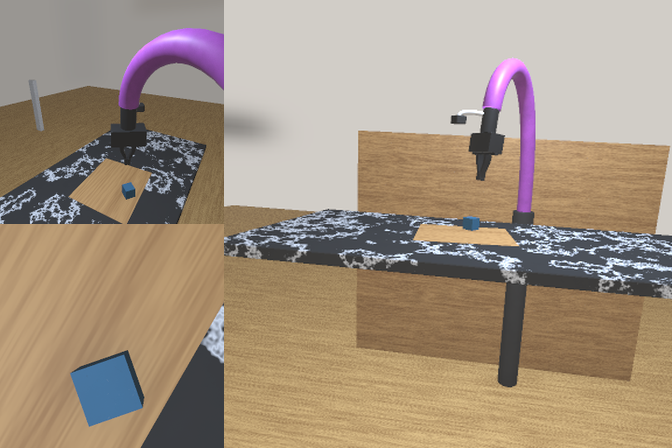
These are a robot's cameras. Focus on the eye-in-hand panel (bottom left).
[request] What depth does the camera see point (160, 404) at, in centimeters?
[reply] About 32.0 centimeters from the camera.
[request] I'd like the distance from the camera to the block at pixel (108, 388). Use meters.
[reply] Roughly 0.285 meters from the viewpoint.
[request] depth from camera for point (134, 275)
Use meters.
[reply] Its depth is about 0.317 meters.
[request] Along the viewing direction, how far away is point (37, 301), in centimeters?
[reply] It's 32.5 centimeters away.
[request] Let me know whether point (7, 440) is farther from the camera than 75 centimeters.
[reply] nope
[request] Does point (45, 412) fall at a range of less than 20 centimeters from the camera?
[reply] nope
